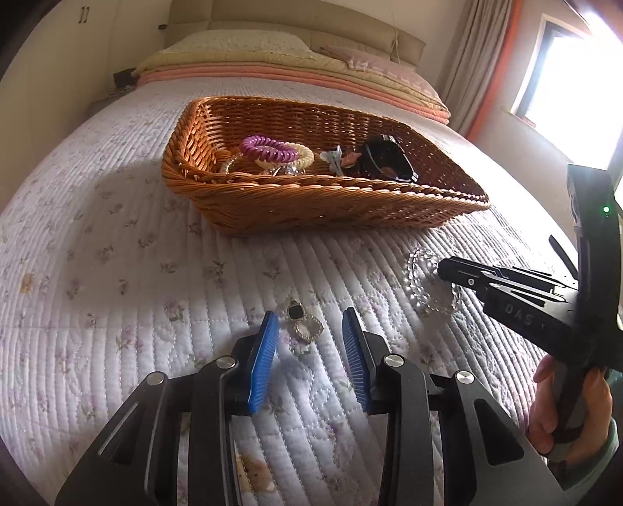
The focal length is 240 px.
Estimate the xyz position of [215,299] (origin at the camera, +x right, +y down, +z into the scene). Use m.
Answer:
(-0.055, 0.024, 0.128)

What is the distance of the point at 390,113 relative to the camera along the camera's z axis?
770mm

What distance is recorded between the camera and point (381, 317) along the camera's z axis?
146mm

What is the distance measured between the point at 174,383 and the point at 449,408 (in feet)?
0.322

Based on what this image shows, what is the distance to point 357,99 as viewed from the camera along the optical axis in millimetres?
807

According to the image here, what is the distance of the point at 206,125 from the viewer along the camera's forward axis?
0.650 ft

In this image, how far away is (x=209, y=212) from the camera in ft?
0.430

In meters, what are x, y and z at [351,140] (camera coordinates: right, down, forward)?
(0.050, -0.149, 0.277)

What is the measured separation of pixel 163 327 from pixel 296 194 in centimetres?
10.0

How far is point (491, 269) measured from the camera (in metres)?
0.149

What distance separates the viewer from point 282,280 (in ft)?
0.485

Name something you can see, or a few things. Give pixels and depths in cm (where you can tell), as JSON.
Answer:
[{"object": "brown wicker basket", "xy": [311, 202]}, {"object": "pale blue clip", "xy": [334, 157], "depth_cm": 21.3}, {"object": "purple coil hair tie", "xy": [269, 150]}, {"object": "cream coil hair tie", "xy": [300, 157]}, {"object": "quilted bedspread", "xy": [116, 272], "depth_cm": 11.8}, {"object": "pillows", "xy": [233, 46]}]

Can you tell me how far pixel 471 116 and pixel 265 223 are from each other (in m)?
2.144

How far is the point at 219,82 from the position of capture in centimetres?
61.3

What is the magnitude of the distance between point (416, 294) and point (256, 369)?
0.131 metres

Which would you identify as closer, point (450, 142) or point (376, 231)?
point (376, 231)

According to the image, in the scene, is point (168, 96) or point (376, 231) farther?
point (168, 96)

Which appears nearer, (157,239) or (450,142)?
(157,239)
